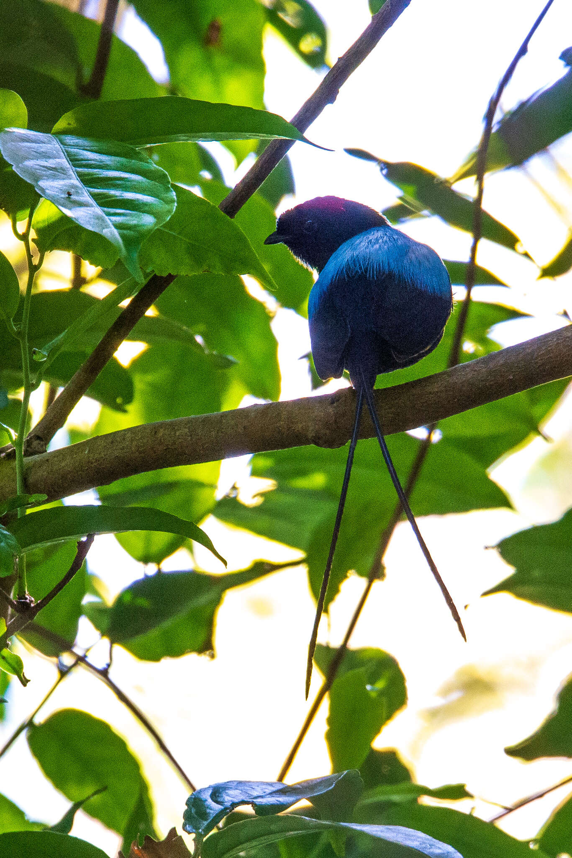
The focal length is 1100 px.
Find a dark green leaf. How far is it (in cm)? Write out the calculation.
Position in the image: (172, 122)
Edge pixels: (59, 120), (304, 137)
Apparent span = √((304 − 59)² + (137 − 120)²) = 246 px
Actual span ≈ 8.1 cm
Depth = focal length × actual span / apparent span = 1100 × 8.1 / 246 = 36.2 cm
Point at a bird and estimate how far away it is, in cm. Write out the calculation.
Position in the image: (367, 320)
Edge pixels: (309, 687), (357, 203)
Apparent span = √((357 − 309)² + (687 − 203)²) = 486 px
Actual span ≈ 19.1 cm
Depth = focal length × actual span / apparent span = 1100 × 19.1 / 486 = 43.2 cm
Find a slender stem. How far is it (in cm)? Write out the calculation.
Position in the image: (117, 694)
Edge pixels: (37, 624), (193, 790)
Apparent span = √((193 − 37)² + (790 − 624)²) = 228 px
Actual span ≈ 10.1 cm
Depth = focal length × actual span / apparent span = 1100 × 10.1 / 228 = 48.7 cm
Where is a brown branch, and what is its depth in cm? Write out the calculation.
Position in the image: (94, 365)
Edge pixels: (26, 455), (168, 275)
Apparent span = √((168 − 26)² + (455 − 275)²) = 229 px
Actual span ≈ 9.1 cm
Depth = focal length × actual span / apparent span = 1100 × 9.1 / 229 = 43.7 cm
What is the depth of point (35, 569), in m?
0.477
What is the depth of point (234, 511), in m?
0.559
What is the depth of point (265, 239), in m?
0.559
